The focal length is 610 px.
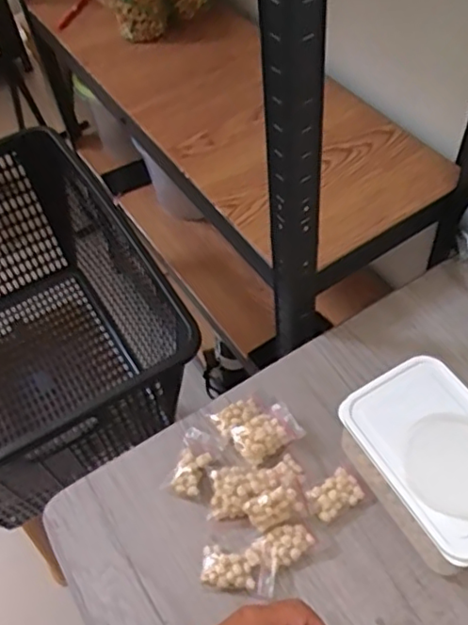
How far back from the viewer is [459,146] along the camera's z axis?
0.80 meters

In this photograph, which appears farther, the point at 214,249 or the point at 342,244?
the point at 214,249

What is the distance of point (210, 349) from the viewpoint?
135.7 cm

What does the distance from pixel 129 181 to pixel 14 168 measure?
13.02 inches

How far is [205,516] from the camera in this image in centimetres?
66.9

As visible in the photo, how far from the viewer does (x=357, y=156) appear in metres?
0.84

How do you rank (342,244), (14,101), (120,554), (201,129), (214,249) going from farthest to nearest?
(14,101) > (214,249) > (201,129) > (342,244) > (120,554)

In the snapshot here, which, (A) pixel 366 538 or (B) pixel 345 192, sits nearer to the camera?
(A) pixel 366 538

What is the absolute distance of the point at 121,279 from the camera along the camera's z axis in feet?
3.64

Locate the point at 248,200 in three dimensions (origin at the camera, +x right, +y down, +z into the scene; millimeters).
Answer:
(19, -150, 816)

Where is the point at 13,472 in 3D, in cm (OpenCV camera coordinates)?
(-27.6, 20.0, 77.6)

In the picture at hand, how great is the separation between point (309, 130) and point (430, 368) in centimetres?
27.7

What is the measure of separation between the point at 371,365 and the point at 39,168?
26.82 inches

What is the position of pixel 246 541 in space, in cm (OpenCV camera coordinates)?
(1.3, 24.1, 65.4)

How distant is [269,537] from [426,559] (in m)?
0.15

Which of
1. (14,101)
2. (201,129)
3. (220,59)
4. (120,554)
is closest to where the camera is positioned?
(120,554)

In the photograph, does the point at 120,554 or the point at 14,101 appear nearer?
the point at 120,554

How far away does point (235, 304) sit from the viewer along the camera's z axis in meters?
1.22

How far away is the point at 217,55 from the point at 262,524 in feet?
2.50

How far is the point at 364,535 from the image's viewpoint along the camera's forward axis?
656mm

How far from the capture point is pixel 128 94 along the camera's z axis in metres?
0.98

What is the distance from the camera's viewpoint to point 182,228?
4.230 ft

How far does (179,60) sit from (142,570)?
79.3 cm
